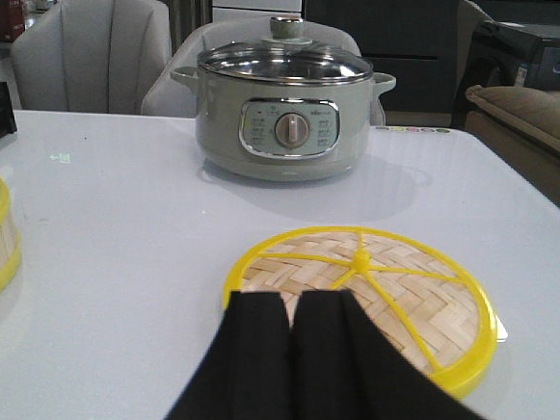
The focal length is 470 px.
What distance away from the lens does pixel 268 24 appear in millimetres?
1015

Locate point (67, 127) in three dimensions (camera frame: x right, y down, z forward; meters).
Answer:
(-0.349, -0.136, 0.789)

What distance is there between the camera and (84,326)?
37.5cm

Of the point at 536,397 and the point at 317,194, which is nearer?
the point at 536,397

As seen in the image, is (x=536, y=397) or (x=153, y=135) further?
(x=153, y=135)

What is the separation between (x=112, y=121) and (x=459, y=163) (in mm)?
582

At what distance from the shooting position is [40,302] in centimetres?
39.7

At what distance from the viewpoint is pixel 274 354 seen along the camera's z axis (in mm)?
92

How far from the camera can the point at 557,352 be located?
37.5 cm

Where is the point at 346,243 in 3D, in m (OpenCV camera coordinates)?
(0.062, 0.031, 0.440)

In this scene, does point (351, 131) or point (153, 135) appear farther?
point (153, 135)

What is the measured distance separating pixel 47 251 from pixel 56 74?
1.185 m

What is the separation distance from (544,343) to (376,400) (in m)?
0.372

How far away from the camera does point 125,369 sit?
0.339 metres

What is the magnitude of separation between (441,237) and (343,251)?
6.51 inches

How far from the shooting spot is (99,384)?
326mm

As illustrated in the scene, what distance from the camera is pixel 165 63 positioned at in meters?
1.334

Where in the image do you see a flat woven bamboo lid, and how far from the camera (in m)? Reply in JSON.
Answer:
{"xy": [386, 286], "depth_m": 0.375}
